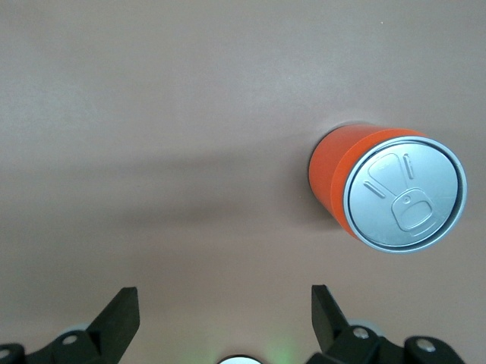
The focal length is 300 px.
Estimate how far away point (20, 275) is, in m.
0.659
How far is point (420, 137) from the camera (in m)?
0.372
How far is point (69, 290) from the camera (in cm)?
66.5
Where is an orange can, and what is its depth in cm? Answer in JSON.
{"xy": [390, 183], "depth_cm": 39.0}
